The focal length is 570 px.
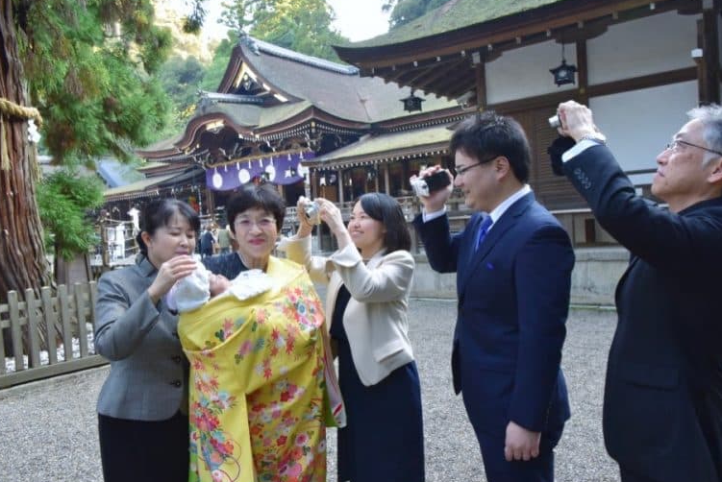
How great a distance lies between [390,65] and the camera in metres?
9.74

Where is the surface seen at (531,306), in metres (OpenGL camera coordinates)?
(0.48, -0.19, -1.59)

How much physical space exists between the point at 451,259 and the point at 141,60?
353 inches

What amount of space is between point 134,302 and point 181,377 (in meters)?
0.30

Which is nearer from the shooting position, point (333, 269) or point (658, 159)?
point (658, 159)

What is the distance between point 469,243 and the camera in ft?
6.67

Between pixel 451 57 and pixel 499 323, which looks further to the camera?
pixel 451 57

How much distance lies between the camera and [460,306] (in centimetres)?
193

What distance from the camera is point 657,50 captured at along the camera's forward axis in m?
8.48

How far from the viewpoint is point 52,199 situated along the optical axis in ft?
25.0

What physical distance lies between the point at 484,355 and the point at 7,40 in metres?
6.54

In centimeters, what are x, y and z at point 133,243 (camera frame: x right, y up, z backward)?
(-887, -10, -2258)

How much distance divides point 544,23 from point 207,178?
17771 mm

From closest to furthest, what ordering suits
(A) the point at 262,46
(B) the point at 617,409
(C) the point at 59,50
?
(B) the point at 617,409 → (C) the point at 59,50 → (A) the point at 262,46

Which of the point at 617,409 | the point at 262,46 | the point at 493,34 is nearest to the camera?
the point at 617,409

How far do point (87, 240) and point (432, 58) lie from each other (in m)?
5.89

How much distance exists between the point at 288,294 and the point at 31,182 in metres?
5.83

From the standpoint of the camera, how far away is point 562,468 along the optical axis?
3.11 m

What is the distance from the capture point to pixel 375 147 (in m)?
18.1

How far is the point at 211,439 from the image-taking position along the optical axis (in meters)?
1.74

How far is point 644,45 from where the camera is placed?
28.1 feet

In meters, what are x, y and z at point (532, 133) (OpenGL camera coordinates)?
(2.88, 1.80, -9.64)

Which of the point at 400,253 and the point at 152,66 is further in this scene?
the point at 152,66
